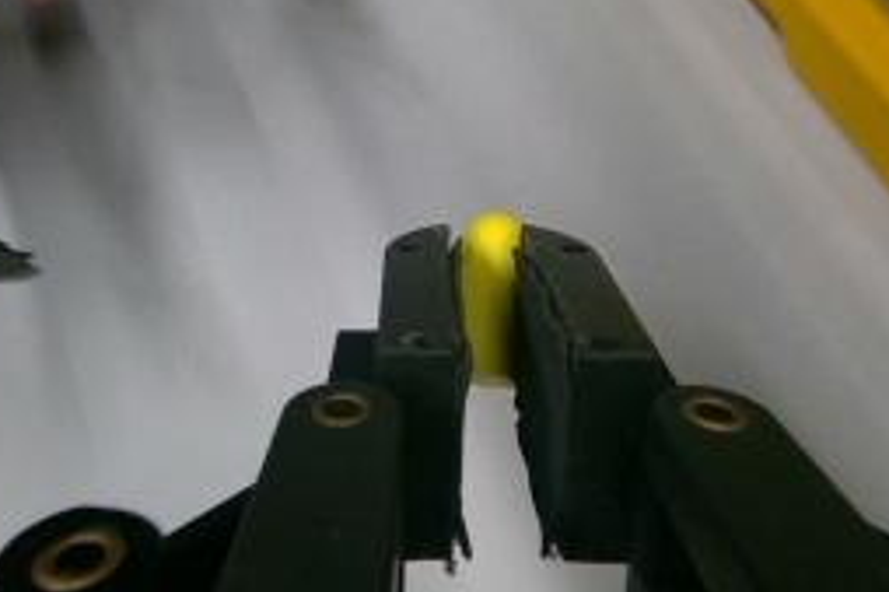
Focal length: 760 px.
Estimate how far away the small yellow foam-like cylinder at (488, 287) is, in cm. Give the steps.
True span ~ 2.1 cm
Opposite edges: (483, 383), (492, 215)
Span in the image = sqrt((492 - 483)**2 + (383 - 215)**2) = 168 px
Distance = focal length * true span / span in the image = 760 * 2.1 / 168 = 9.5 cm
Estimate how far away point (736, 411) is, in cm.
6.6
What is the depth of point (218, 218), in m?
0.221
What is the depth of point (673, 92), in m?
0.213
